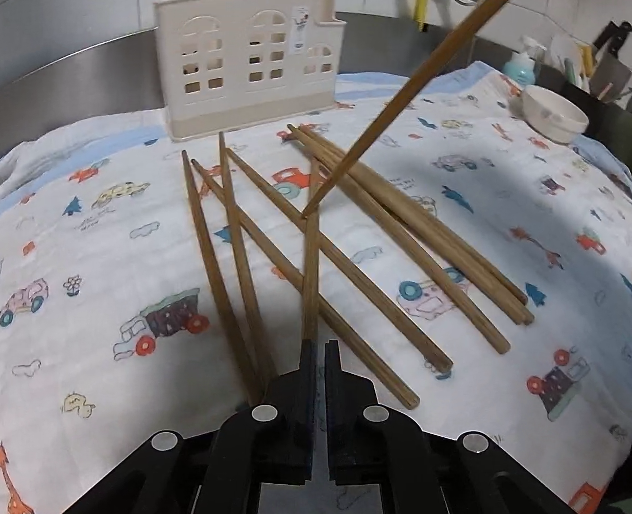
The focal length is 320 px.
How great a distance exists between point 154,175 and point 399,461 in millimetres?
259

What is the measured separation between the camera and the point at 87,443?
9.8 centimetres

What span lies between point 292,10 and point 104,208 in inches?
9.37

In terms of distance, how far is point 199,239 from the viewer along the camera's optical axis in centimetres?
18.5

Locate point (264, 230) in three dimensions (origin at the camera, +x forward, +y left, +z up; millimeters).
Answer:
(198, 32, 17)

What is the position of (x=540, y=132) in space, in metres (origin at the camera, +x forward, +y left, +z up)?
(0.400, -0.362, 0.207)

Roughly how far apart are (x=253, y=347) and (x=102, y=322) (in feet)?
0.280

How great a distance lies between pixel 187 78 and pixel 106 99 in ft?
0.402

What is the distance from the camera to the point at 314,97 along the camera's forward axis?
0.327 m

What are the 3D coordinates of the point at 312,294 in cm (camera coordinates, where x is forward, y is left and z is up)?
(16.3, 0.2, -1.9)

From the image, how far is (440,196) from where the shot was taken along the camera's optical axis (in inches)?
9.32

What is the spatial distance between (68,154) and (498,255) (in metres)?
0.406

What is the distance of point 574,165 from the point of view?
0.345m

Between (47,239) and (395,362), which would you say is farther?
(47,239)

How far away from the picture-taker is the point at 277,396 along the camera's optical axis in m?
0.086

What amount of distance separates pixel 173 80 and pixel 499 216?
302 mm

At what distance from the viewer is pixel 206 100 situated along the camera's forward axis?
265 mm

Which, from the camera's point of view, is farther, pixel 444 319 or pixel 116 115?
pixel 116 115

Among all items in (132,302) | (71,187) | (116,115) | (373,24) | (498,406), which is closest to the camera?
(498,406)

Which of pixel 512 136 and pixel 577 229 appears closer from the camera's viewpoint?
pixel 577 229

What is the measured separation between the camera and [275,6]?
8.78 inches

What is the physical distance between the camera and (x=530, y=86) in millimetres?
408

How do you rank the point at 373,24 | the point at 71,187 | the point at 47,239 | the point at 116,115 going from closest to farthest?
the point at 47,239 → the point at 71,187 → the point at 116,115 → the point at 373,24
